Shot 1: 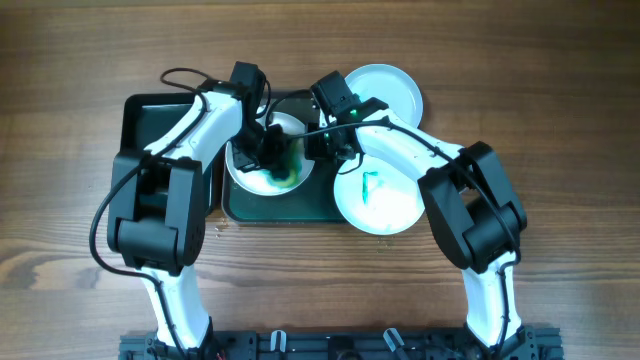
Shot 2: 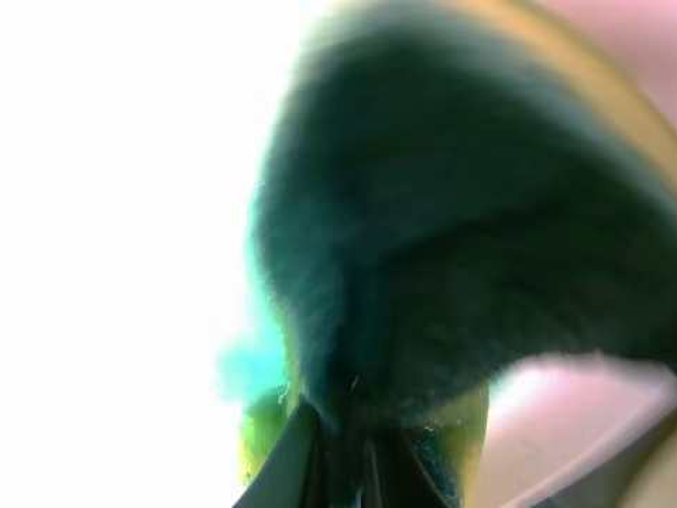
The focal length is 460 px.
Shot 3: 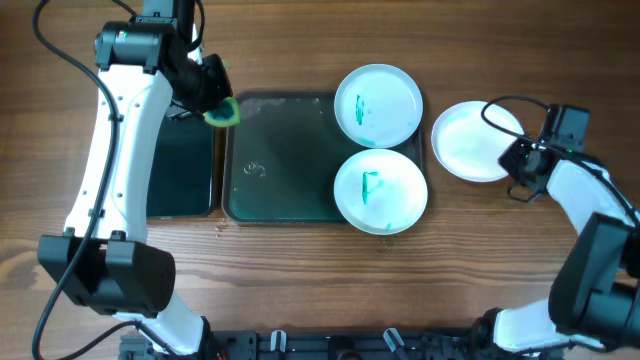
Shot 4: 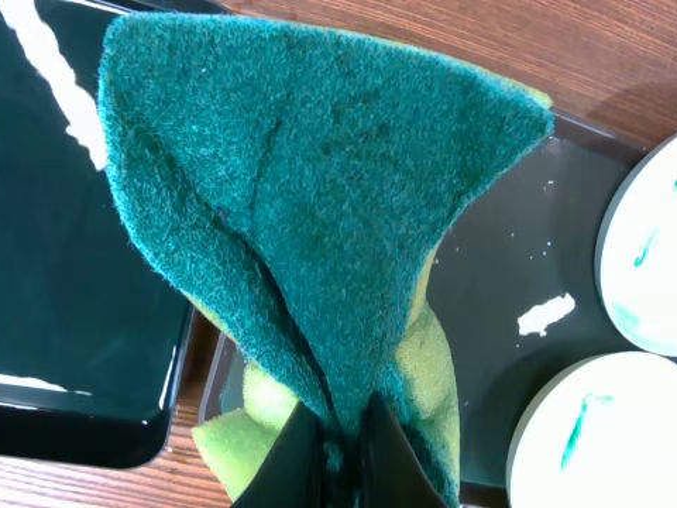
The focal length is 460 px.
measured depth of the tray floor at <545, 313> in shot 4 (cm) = 34
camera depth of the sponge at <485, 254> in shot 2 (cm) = 10
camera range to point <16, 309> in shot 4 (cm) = 28
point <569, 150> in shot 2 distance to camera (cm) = 9
